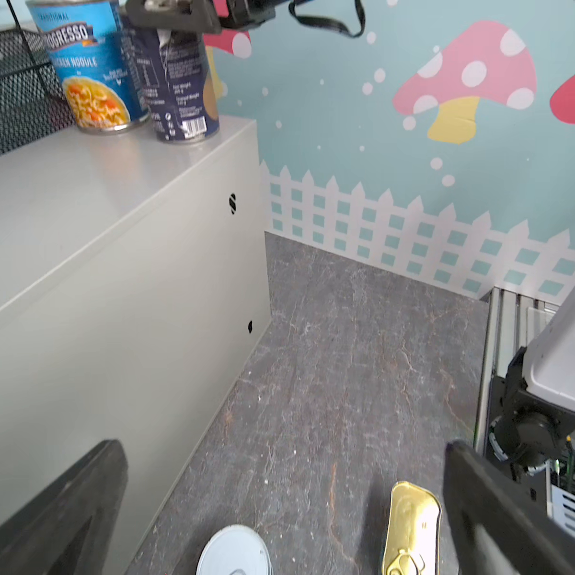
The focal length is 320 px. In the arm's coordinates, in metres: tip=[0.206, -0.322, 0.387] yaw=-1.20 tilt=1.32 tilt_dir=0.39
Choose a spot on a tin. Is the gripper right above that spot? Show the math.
Tin: at (170, 54)
Going straight down, the gripper lands: below the image
Error right in the image ~ -0.093 m
Error up in the image ~ 0.300 m
Image right, in the arm's axes = (cos(yaw), sin(yaw)) = (cos(-1.20), sin(-1.20)) = (0.362, -0.932)
Image up, in the arm's axes = (-sin(yaw), cos(yaw)) = (0.932, 0.362)
Move = error right * image right + error up * image up = -0.093 * (0.362, -0.932) + 0.300 * (0.932, 0.362) = (0.246, 0.195) m
New position = tip + move = (0.206, -0.322) + (0.246, 0.195) = (0.452, -0.127) m
Distance to move = sqrt(0.246**2 + 0.195**2) = 0.314 m
Lined up (within 0.02 m)? 0.314 >= 0.02, so no
